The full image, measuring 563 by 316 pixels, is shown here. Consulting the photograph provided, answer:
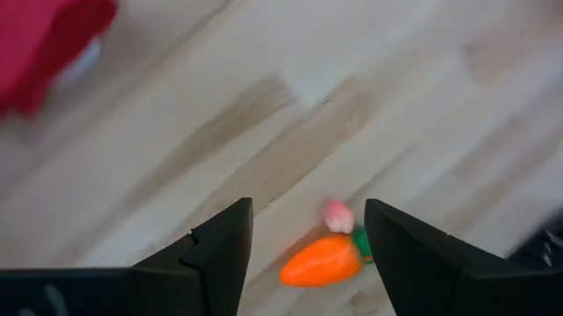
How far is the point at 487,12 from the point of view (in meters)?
0.315

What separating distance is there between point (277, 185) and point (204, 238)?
203mm

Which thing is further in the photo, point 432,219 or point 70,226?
point 432,219

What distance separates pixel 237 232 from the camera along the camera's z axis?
8.4 cm

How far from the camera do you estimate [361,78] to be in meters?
0.282

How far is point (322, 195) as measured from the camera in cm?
29.1

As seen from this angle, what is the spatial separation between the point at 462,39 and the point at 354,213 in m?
0.226

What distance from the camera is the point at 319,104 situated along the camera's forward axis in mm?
274

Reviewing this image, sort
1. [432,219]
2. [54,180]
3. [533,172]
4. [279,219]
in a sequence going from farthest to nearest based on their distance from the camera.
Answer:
[533,172] > [432,219] > [279,219] > [54,180]

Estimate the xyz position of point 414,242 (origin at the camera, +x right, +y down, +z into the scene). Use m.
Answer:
(0.033, 0.021, 0.072)

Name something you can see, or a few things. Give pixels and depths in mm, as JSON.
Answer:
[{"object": "orange carrot", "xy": [321, 261], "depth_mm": 267}]

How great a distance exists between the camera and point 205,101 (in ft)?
0.791

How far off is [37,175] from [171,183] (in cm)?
9.6

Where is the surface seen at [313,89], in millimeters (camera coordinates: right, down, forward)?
(28, -68, 269)

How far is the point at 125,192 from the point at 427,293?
23.4 centimetres

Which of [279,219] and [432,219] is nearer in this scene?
[279,219]

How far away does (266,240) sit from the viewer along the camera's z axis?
0.922ft

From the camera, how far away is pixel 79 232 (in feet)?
0.749
